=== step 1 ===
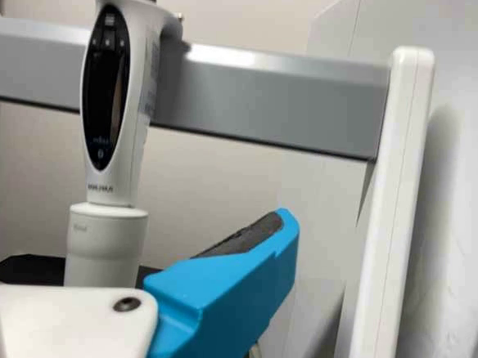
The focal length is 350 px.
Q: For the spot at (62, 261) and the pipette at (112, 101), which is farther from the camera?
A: The spot at (62, 261).
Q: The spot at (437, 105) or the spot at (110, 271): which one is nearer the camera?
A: The spot at (110, 271).
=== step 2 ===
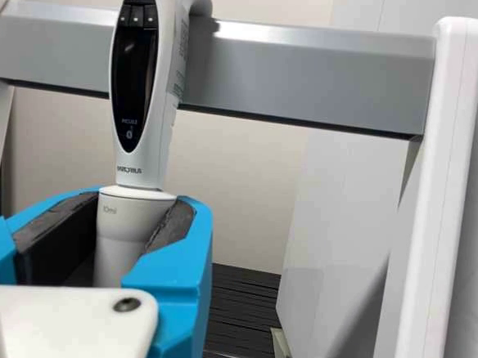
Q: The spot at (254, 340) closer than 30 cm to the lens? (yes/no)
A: No.
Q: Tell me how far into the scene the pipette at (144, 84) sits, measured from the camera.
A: ~12.1 cm.
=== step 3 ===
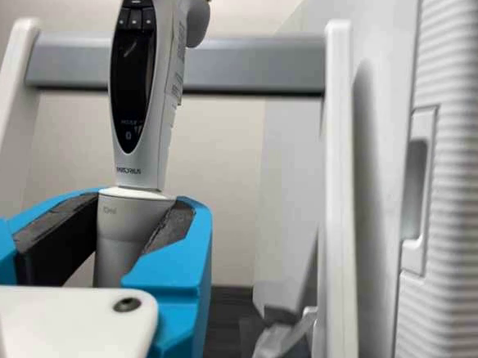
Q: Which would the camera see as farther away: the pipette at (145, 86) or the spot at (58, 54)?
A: The spot at (58, 54).
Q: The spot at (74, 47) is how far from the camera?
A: ~30.6 cm.
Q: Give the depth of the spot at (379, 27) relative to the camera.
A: ~28.7 cm.
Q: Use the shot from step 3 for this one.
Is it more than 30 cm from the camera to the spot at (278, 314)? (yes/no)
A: Yes.
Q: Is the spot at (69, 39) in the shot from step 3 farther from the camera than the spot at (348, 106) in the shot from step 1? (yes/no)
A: Yes.
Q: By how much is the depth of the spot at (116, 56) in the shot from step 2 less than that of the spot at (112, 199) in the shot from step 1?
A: 5.2 cm.
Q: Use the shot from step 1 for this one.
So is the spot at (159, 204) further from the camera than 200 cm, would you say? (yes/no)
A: No.
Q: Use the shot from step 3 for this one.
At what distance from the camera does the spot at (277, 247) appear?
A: ~48.5 cm.
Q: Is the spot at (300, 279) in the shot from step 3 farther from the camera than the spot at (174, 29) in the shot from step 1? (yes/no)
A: Yes.
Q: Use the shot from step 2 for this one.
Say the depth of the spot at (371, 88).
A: ~17.6 cm.
